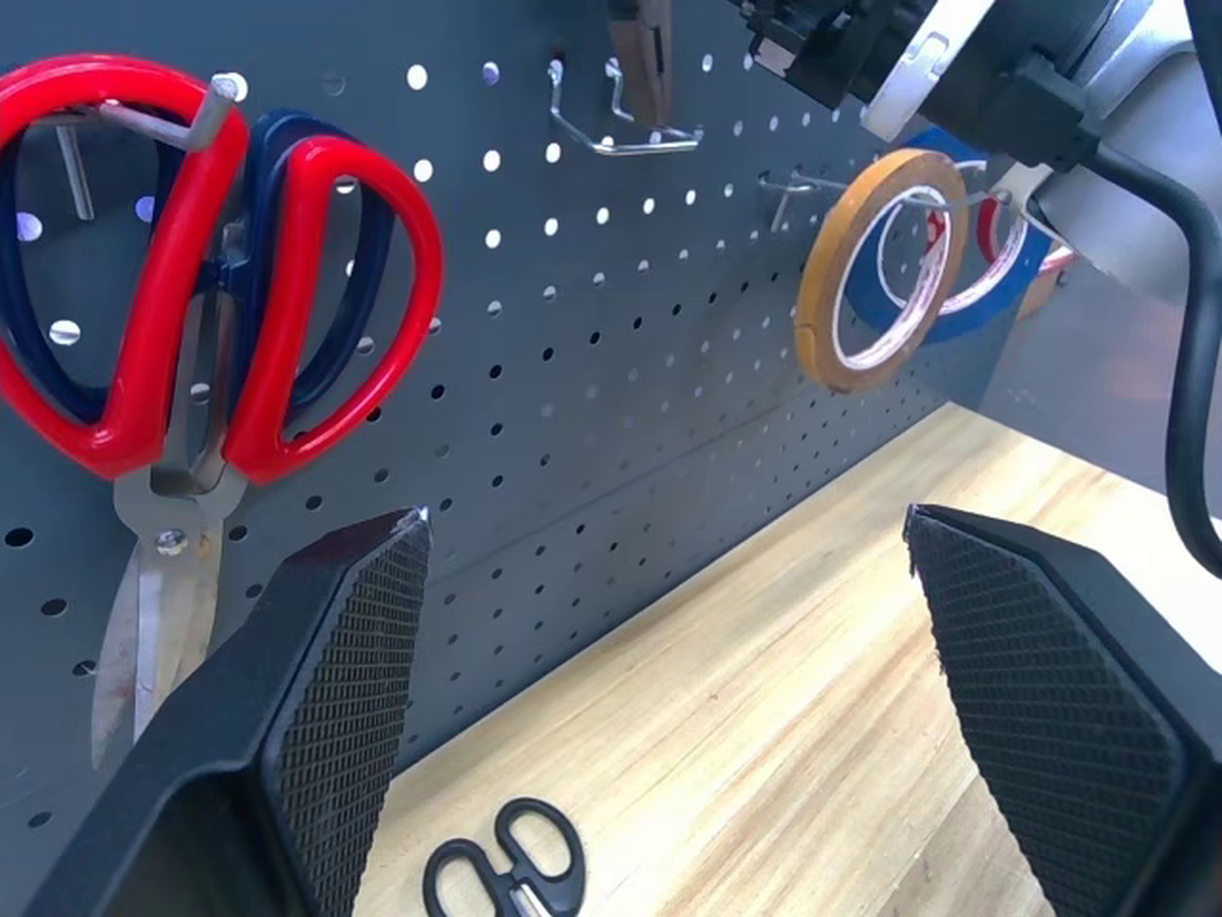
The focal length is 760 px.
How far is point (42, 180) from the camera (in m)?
0.143
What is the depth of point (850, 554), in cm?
47.6
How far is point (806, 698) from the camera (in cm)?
38.4
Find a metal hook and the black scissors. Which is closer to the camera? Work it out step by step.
Metal hook: pixel (575, 132), depth ≈ 23.1 cm
Black scissors: pixel (562, 893), depth ≈ 29.5 cm
Depths: 23.1 < 29.5
Closer: metal hook
